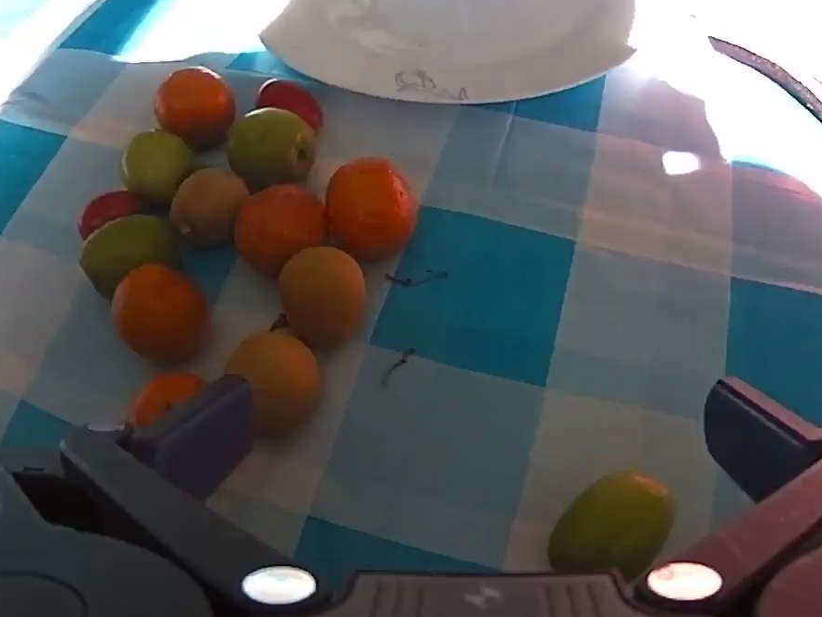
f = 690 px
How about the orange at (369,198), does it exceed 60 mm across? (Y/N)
N
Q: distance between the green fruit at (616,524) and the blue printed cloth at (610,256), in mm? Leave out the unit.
107
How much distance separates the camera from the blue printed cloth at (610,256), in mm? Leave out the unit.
236
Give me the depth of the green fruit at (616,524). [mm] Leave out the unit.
148
